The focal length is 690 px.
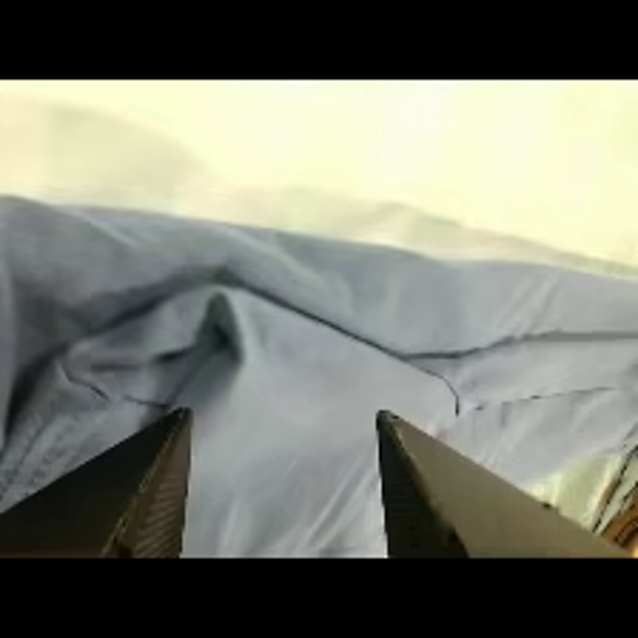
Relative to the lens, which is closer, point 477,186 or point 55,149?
point 55,149

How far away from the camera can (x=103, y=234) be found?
18.9 centimetres

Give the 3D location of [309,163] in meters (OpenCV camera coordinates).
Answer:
(0.004, -0.057, 0.235)

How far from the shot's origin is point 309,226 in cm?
24.8

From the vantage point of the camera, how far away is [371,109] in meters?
0.244

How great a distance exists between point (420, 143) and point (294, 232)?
0.069 metres

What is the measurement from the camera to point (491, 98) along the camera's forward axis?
289 millimetres

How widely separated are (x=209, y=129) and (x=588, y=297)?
32.3 cm

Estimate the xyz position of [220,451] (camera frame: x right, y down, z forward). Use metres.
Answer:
(-0.029, 0.045, 0.256)

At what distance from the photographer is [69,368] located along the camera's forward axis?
196 mm

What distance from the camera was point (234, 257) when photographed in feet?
0.739

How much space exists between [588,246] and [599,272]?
3.4cm

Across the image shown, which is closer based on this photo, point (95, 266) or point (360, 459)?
point (95, 266)

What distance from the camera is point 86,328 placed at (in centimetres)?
19.8

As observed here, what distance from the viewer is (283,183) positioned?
9.09 inches

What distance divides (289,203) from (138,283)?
63mm

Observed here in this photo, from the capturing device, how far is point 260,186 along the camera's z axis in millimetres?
224

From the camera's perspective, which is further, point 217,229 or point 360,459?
point 360,459

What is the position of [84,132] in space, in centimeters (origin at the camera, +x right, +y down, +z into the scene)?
(-5.5, -5.1, 17.6)

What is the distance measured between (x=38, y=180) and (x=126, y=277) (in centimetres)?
3.7
